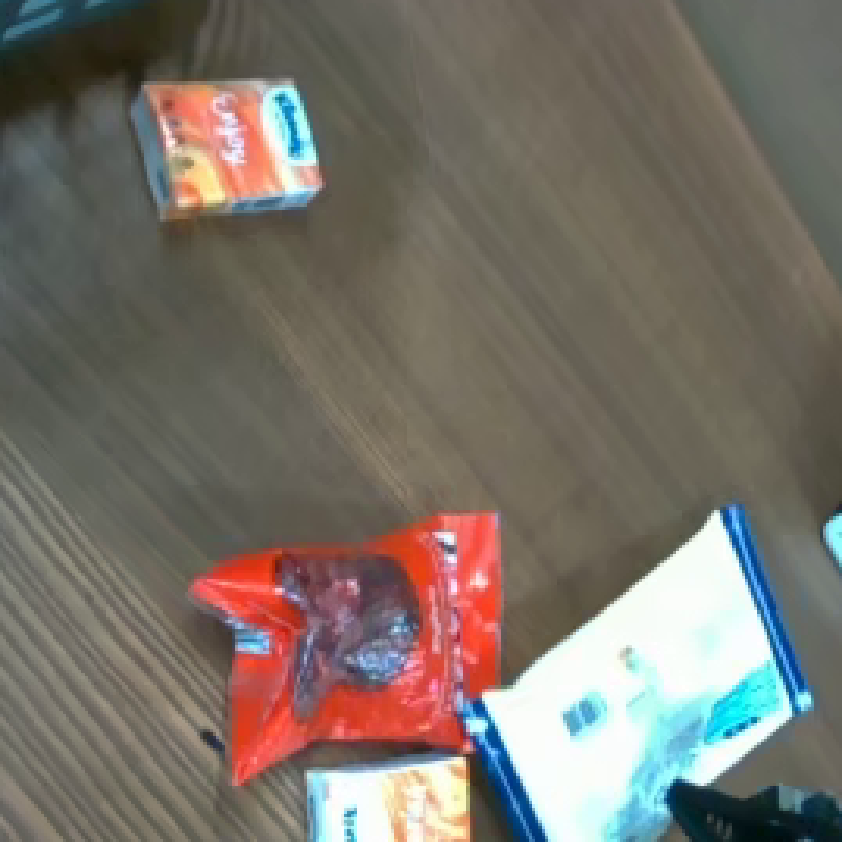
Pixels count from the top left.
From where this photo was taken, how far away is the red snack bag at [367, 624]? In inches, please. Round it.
17 in.

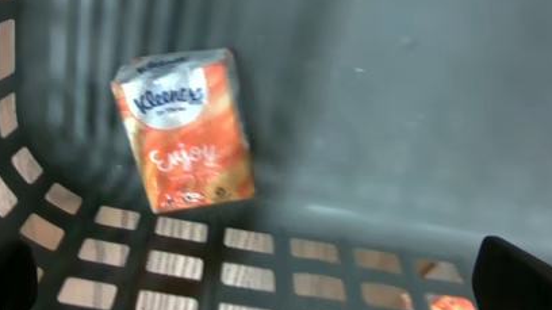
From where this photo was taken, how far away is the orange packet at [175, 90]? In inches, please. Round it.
8 in.

